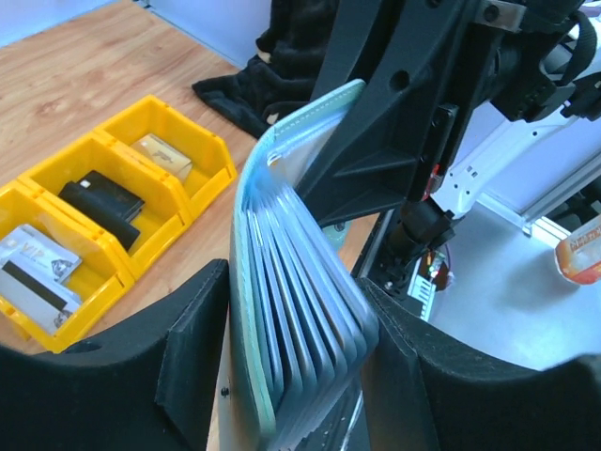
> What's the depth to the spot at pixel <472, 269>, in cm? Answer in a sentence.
The range from the camera to the spot at pixel <472, 269> is 76.7 cm.
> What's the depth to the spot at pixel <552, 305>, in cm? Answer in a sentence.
The range from the camera to the spot at pixel <552, 305> is 78.7 cm.
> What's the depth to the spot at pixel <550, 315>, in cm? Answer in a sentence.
The range from the camera to the spot at pixel <550, 315> is 77.0 cm.
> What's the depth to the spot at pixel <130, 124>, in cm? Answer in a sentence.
The range from the camera to the spot at pixel <130, 124> is 61.4 cm.
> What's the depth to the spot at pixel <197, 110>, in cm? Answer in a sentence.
The range from the camera to the spot at pixel <197, 110> is 75.4 cm.
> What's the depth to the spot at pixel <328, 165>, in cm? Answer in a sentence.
The range from the camera to the spot at pixel <328, 165> is 16.3 cm.
